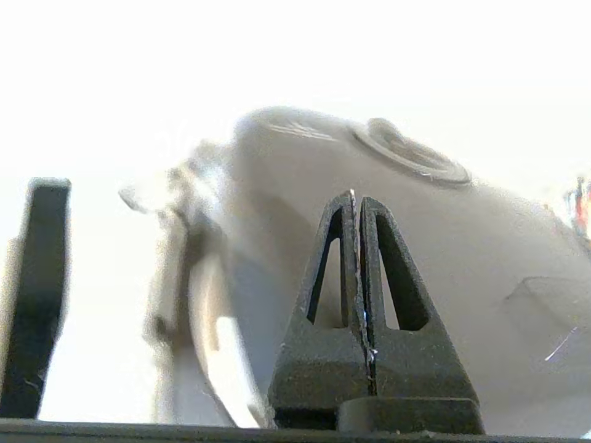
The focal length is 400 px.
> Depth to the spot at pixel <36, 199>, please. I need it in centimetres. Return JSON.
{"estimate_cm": 42.8}
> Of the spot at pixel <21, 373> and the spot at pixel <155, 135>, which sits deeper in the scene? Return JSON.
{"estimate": "spot at pixel <155, 135>"}
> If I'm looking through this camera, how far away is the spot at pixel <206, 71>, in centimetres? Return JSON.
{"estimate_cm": 44.2}
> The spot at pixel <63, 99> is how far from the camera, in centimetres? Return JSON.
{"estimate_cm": 44.4}
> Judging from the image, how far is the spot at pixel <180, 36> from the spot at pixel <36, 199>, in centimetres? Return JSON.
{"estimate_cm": 22.6}
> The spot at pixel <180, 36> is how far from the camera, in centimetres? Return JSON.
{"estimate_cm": 40.5}
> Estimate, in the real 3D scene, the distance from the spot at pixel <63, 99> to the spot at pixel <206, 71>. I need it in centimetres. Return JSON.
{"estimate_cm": 15.8}
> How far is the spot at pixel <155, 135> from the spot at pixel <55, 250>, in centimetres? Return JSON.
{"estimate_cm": 17.3}
